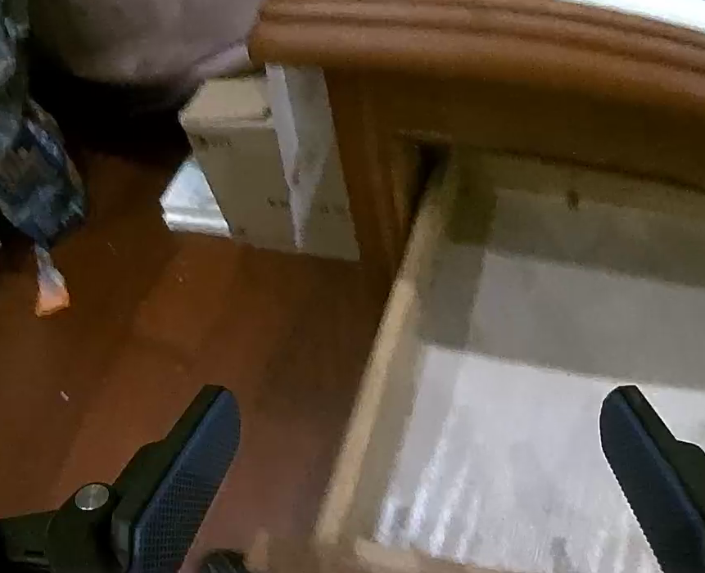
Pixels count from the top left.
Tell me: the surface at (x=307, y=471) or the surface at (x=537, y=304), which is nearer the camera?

Should be the surface at (x=537, y=304).

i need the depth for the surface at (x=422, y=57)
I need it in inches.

The depth is 6.4 inches.

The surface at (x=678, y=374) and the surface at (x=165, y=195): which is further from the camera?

The surface at (x=165, y=195), it's more distant.

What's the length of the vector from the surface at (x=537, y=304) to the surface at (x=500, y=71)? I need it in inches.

It comes to 8.2 inches.

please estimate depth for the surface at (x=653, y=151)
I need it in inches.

I'd estimate 7.4 inches.

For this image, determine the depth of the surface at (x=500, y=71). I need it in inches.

Approximately 6.2 inches.

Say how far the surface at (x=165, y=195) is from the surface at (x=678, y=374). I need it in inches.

Roughly 29.7 inches.

